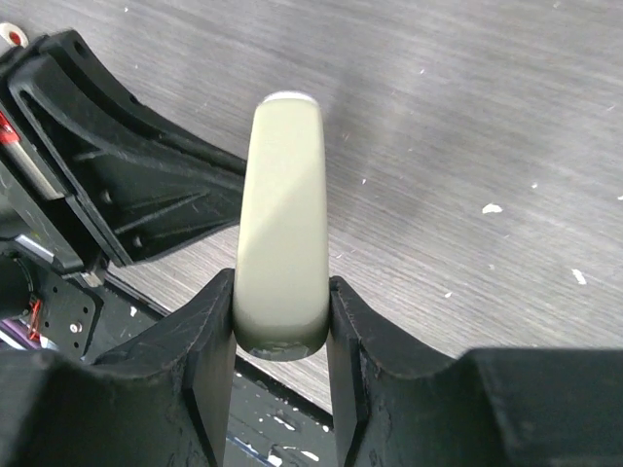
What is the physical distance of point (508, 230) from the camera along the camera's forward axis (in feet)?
0.882

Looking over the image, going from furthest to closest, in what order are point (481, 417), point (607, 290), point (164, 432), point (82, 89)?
point (607, 290), point (82, 89), point (164, 432), point (481, 417)

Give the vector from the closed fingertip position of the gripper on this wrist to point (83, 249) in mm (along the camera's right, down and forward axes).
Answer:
(-96, -10, 42)

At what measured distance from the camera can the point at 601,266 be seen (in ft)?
0.841

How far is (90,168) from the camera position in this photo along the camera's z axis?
18.2 cm

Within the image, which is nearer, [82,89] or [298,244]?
[298,244]

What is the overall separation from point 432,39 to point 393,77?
0.103 feet

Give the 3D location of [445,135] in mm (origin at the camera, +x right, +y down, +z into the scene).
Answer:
(85, -62, 272)

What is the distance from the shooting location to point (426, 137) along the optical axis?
0.903 ft

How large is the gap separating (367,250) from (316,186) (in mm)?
166

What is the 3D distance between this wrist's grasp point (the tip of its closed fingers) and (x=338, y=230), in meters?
0.158

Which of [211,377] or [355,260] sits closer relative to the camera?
[211,377]

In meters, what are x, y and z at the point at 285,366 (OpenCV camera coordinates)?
(-0.021, 0.105, 0.332)

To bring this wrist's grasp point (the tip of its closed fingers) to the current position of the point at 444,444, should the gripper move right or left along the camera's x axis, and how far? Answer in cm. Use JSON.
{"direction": "right", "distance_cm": 2.5}

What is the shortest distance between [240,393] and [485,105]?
0.283m

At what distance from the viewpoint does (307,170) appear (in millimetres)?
142

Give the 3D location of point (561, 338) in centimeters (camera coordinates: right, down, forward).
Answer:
(15.6, 6.5, 26.9)

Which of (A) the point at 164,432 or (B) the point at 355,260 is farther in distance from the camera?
(B) the point at 355,260

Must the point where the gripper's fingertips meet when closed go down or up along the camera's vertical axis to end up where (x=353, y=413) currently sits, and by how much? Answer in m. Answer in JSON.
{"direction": "down", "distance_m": 0.019}

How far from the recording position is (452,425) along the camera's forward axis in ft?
0.147

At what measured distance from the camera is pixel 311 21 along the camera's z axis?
28.7 cm

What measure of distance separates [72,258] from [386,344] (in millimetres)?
163

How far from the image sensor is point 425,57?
0.269 m

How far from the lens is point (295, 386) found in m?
0.332

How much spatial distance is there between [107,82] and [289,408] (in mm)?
268

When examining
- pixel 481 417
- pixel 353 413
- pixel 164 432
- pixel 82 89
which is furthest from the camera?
pixel 82 89

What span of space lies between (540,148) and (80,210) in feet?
0.834
